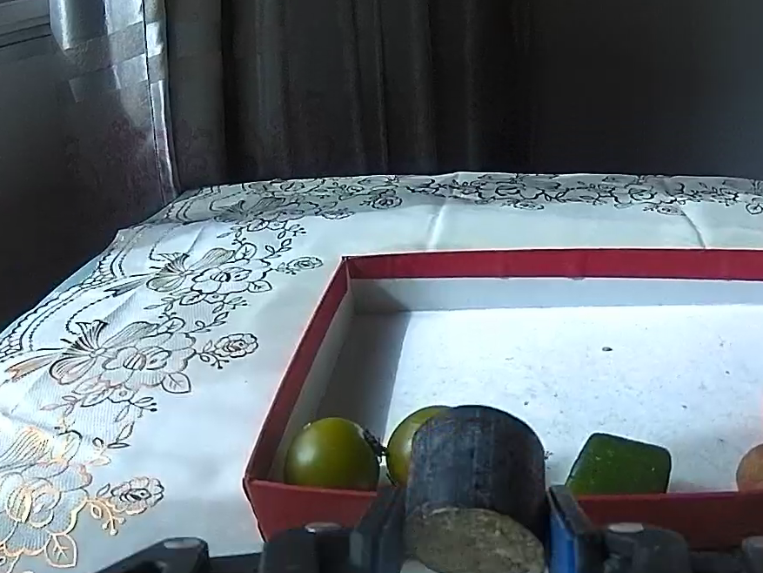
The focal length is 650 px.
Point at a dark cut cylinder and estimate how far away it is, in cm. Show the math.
Position in the image: (478, 495)
Opposite edges: (406, 493), (545, 493)
Size in pixels = 545 - 406 = 139 px
Physical size ≈ 3.0 cm
Distance from the camera = focal length × physical size / size in pixels = 650 × 3.0 / 139 = 14.0 cm
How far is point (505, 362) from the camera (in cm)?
31.8
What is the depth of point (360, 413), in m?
0.286
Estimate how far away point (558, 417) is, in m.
0.282
